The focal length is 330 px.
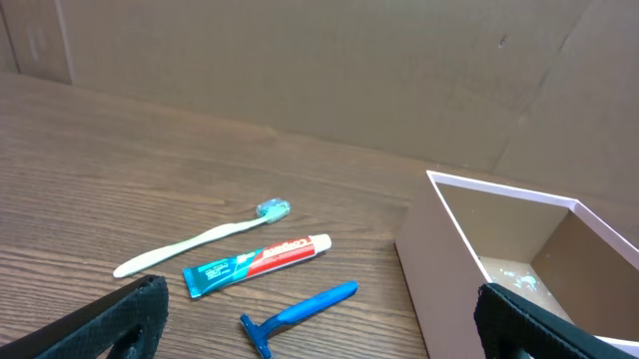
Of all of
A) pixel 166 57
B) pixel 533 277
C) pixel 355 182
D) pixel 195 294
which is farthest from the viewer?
pixel 166 57

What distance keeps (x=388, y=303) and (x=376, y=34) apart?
0.41 m

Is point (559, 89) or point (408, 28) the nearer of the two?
point (408, 28)

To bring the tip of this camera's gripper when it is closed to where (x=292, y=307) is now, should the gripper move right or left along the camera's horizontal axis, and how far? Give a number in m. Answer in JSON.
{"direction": "left", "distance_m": 0.023}

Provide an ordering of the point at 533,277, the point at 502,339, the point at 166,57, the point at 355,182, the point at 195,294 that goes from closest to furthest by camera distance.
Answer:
the point at 502,339
the point at 195,294
the point at 533,277
the point at 355,182
the point at 166,57

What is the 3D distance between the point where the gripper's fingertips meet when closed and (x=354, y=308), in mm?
222

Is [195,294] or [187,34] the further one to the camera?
[187,34]

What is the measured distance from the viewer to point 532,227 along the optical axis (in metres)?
0.38

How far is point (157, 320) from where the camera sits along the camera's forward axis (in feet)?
0.30

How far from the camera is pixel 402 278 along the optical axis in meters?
0.34

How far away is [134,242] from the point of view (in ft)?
1.00

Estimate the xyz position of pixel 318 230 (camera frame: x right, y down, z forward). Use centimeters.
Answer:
(-0.3, 5.9, 38.2)

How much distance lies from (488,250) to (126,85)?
2.071ft

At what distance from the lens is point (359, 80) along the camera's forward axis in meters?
0.55

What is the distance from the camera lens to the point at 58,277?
0.26 meters

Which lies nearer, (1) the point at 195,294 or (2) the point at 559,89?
(1) the point at 195,294

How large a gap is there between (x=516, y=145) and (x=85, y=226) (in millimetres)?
677

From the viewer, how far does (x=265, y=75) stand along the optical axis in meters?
0.55

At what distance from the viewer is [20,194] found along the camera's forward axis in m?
0.33

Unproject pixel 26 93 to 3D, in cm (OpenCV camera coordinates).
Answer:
(-47.1, -14.0, 51.4)

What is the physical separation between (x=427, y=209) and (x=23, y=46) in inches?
27.37

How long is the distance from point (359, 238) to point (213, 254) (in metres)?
0.17

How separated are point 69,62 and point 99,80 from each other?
52mm

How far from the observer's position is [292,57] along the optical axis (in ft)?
1.75

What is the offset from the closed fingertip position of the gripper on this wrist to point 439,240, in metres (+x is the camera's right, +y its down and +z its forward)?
(0.106, 0.019, 0.189)

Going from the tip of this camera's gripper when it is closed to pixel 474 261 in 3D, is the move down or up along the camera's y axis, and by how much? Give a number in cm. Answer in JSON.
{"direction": "down", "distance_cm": 2.5}

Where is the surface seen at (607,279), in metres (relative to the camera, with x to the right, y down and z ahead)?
(0.280, 0.097, 0.314)
